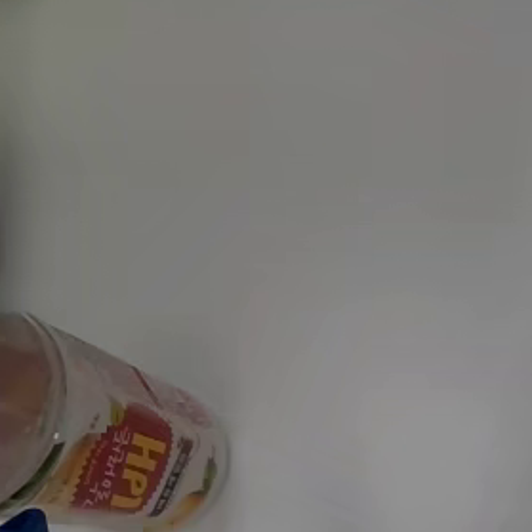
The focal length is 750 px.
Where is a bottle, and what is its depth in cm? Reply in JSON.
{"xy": [48, 435], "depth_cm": 21.5}
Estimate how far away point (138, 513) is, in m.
0.29
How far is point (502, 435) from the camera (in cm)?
32.7
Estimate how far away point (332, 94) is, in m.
0.39
